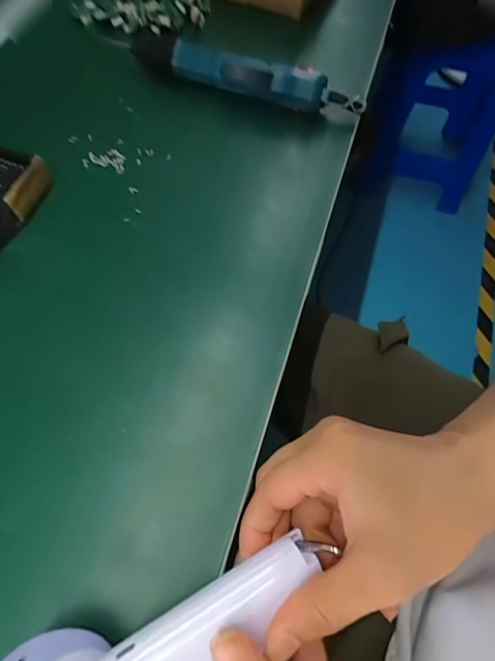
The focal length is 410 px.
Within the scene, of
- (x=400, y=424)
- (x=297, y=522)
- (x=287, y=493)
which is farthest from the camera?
(x=400, y=424)

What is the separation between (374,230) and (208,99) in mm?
1263

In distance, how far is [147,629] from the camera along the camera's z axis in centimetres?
19.2

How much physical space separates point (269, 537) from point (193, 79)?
41.3cm

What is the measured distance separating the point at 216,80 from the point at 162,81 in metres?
0.06

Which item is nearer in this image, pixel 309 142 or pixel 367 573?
pixel 367 573

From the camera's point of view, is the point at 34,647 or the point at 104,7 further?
the point at 104,7

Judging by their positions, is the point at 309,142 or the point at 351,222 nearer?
the point at 309,142

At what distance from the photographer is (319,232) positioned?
49.5 centimetres

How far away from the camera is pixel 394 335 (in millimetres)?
458

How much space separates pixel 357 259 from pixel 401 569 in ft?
5.14

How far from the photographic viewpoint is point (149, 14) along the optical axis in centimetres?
43.7

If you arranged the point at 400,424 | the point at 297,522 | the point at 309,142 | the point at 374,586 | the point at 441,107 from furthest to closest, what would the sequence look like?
1. the point at 441,107
2. the point at 400,424
3. the point at 309,142
4. the point at 297,522
5. the point at 374,586

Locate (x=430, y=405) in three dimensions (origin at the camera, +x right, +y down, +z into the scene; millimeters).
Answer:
(203, 83, 451)

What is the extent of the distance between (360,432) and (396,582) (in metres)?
0.07

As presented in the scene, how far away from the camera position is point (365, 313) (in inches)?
72.85

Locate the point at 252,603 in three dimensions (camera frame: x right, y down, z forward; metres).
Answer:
(0.002, 0.131, 0.194)

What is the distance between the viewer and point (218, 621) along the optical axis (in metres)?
0.19

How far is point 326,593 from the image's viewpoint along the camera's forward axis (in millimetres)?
190

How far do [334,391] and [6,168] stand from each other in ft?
1.25

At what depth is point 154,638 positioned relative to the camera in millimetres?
186

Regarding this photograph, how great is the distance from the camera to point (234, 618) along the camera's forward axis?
190 mm

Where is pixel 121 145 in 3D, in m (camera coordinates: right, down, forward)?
(-0.116, -0.171, 0.374)
